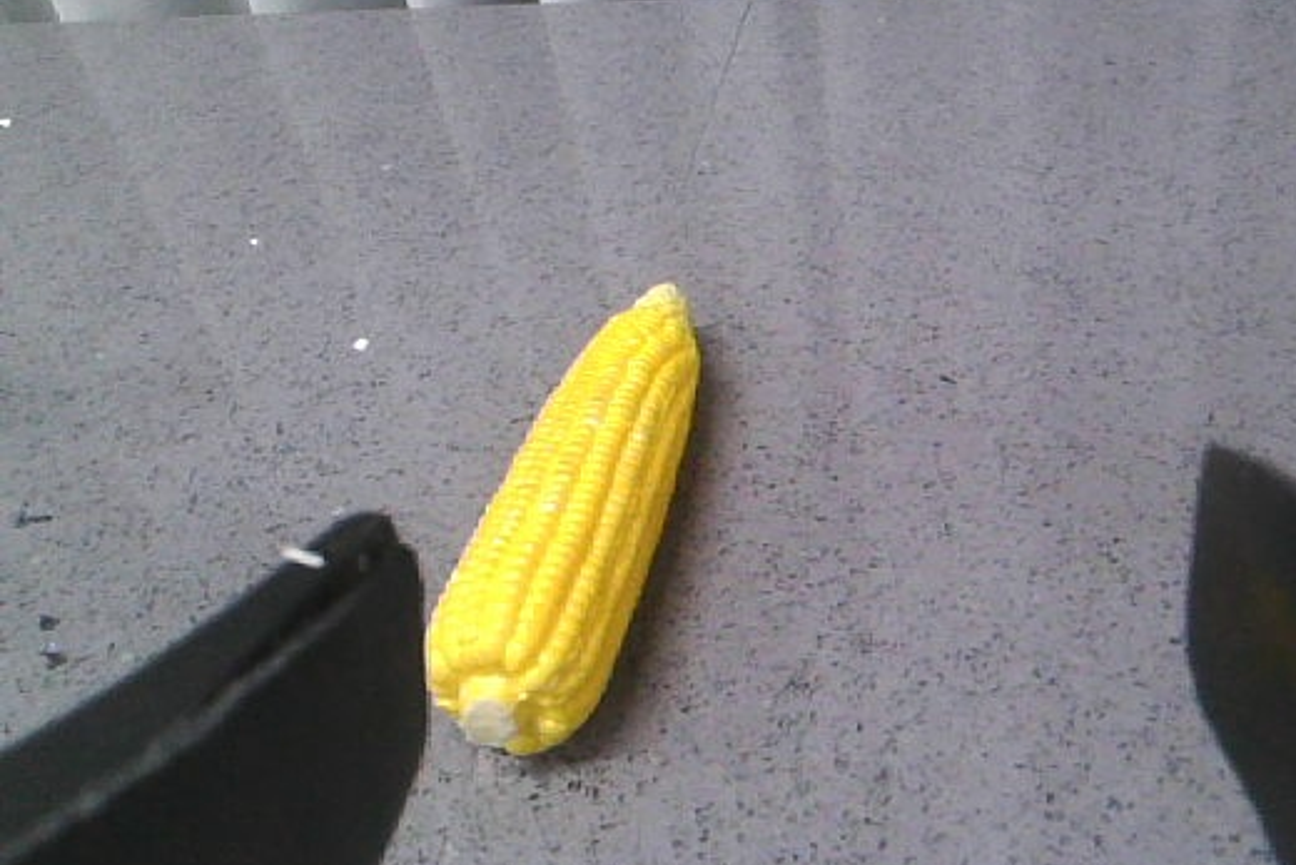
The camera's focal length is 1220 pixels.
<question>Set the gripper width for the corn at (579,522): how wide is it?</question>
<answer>0.049 metres</answer>
